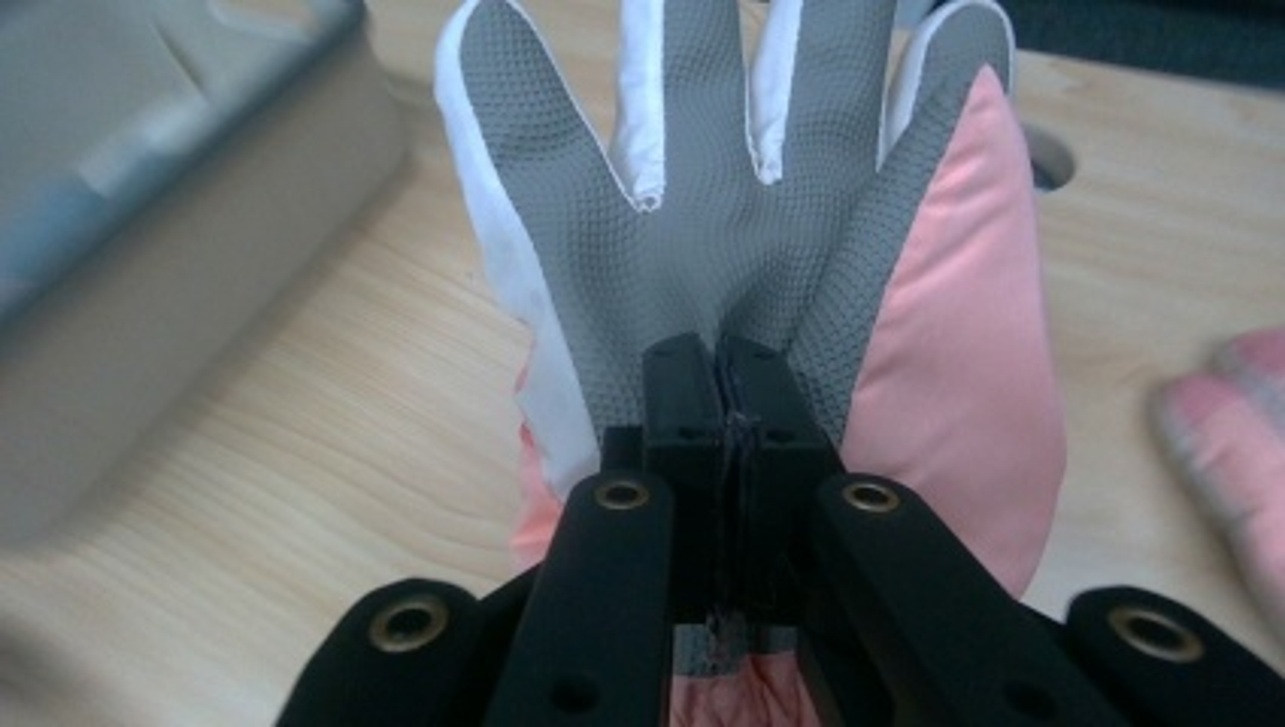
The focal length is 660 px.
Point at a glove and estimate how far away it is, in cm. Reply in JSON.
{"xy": [804, 219], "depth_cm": 14.1}
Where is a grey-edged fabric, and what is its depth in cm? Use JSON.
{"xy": [756, 262], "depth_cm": 13.3}
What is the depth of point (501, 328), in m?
0.282
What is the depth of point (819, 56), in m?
0.146
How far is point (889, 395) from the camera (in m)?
0.113
